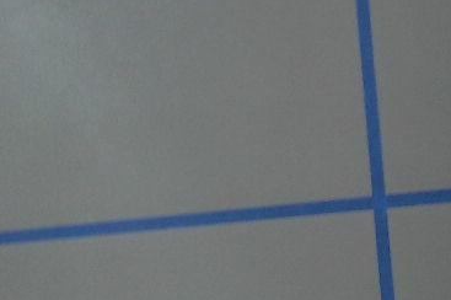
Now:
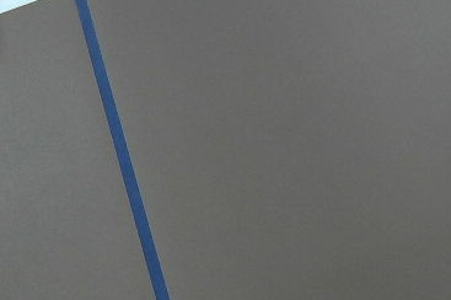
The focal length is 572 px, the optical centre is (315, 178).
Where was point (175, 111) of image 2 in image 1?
out of view
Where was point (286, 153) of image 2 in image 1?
out of view
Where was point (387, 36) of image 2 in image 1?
out of view
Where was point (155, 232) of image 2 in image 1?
out of view
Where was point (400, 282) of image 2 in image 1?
out of view
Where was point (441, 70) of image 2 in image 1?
out of view
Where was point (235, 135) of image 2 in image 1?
out of view
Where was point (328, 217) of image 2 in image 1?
out of view
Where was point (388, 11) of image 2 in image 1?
out of view
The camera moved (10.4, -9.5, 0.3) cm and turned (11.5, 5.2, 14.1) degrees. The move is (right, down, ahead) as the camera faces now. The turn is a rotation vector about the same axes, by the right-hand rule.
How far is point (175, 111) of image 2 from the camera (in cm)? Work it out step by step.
In image 1: out of view, so can't triangulate
Depth by eye: about 48.0 cm
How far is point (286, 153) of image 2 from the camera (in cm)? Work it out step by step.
In image 1: out of view, so can't triangulate
Depth by eye: about 46.4 cm
